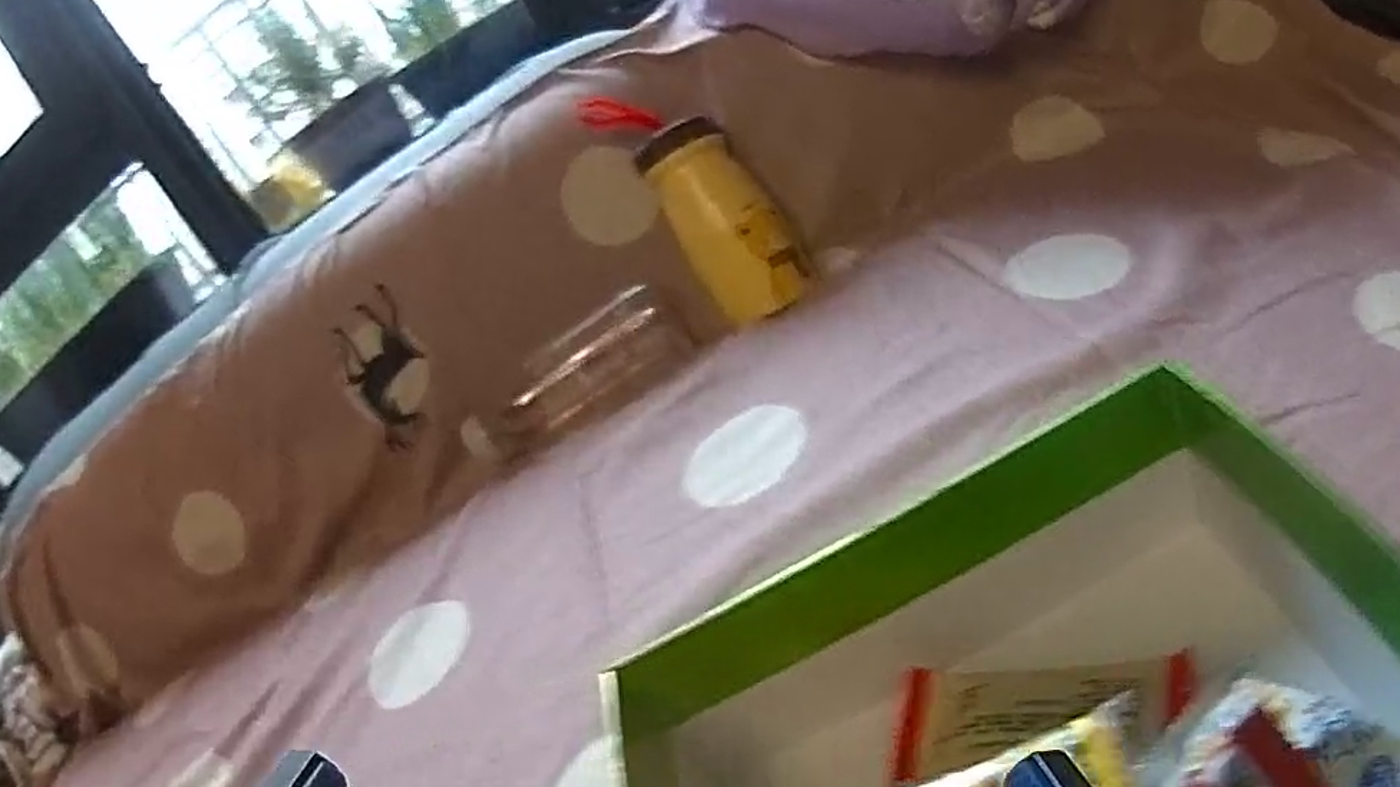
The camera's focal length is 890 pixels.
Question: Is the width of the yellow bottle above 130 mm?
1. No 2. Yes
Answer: 1

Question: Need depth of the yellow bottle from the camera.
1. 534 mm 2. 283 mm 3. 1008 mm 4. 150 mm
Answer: 1

